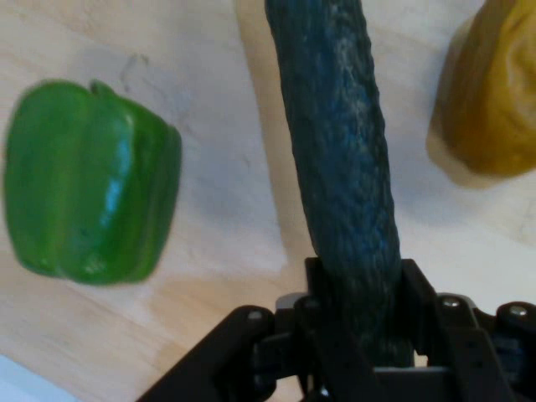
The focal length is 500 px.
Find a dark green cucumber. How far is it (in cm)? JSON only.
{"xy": [339, 159], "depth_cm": 15.2}
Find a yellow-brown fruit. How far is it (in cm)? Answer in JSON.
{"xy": [494, 93], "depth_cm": 19.9}
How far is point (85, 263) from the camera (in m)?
0.213
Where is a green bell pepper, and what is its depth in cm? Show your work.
Location: (88, 183)
Endpoints: (86, 283), (97, 81)
Size in the image = sqrt((97 - 86)^2 + (283 - 81)^2) = 202 px
Real size: about 9.3 cm
Depth = focal length * real size / size in the image = 500 * 9.3 / 202 = 23.0 cm
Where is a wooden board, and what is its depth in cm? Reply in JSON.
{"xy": [221, 167], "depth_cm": 27.5}
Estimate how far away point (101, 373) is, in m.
0.266
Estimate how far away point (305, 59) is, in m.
0.151
